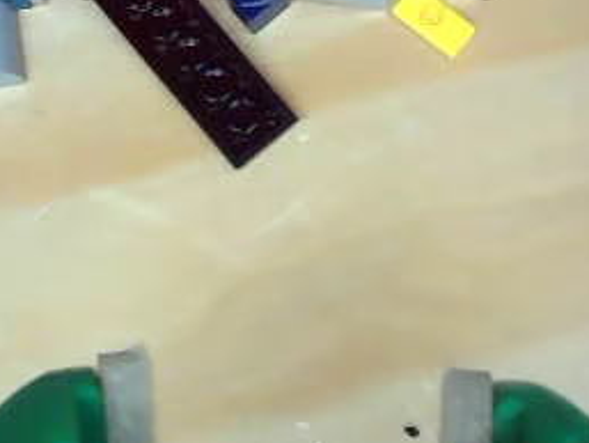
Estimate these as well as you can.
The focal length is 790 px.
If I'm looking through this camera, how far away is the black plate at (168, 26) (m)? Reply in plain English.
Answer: Relative to the camera, the black plate at (168, 26) sits at a depth of 0.197 meters.
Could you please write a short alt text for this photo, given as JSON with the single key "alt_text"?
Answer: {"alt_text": "A robot gripper's view of a pale wooden surface with a long dark studded piece, a small yellow piece and a few partly visible blue and grey items near the top edge."}
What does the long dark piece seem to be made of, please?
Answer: It seems to be made of shiny plastic.
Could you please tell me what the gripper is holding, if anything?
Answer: Nothing; it's open and empty.
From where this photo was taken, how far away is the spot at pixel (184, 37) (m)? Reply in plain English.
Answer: Relative to the camera, the spot at pixel (184, 37) sits at a depth of 0.196 meters.
